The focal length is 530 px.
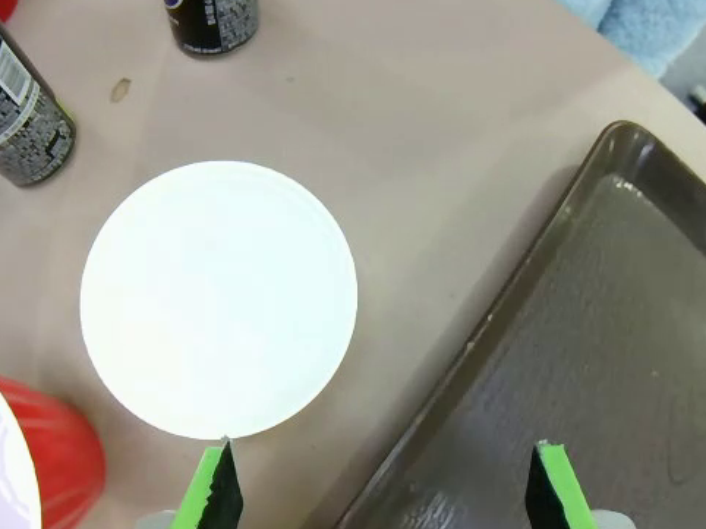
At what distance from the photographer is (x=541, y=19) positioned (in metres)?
0.323

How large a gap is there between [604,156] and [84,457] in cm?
30.4

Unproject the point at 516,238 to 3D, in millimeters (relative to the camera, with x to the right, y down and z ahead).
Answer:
(88, -15, 280)

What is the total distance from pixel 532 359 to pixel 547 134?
13.6cm

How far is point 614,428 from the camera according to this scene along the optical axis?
0.820 feet

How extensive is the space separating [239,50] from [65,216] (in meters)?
0.138

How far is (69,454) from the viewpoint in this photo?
180 mm

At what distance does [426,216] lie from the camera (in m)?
0.278

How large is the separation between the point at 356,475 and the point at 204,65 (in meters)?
0.242

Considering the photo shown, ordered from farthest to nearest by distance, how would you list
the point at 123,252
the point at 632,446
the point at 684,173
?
the point at 684,173 → the point at 632,446 → the point at 123,252

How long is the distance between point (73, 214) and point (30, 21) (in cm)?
16.3

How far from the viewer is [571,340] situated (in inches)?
10.24

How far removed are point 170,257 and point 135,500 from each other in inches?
4.84

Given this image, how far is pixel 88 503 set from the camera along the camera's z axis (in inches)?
8.25

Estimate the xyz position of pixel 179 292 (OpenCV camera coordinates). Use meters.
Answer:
(-0.071, 0.011, 0.211)

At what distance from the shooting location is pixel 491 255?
0.905ft

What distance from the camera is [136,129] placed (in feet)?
0.915

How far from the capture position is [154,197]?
21.3cm

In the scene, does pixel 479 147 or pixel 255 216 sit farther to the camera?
pixel 479 147

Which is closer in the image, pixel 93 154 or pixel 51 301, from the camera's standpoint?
pixel 51 301

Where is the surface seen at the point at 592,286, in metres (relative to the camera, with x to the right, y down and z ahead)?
(0.130, 0.010, 0.269)

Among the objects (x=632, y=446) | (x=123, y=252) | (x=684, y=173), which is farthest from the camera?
(x=684, y=173)

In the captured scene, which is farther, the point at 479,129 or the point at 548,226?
the point at 479,129
